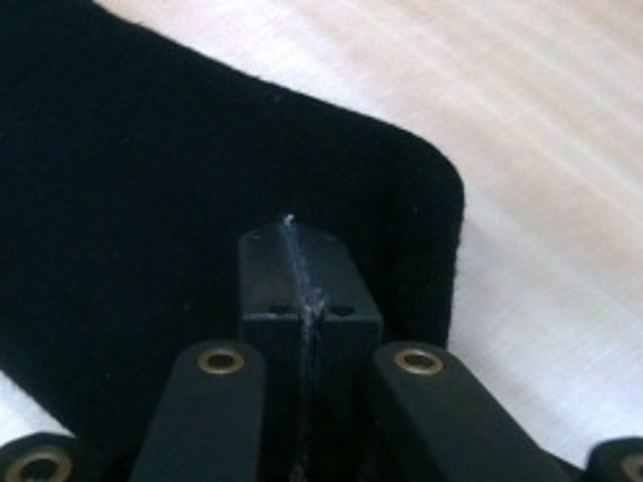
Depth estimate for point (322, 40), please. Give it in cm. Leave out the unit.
14.4
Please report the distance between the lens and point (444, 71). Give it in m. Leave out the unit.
0.143
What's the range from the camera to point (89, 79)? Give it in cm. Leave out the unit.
12.2
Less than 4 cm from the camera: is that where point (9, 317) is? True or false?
False
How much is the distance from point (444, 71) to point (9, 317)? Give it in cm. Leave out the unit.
11.2
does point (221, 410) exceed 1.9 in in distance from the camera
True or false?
True
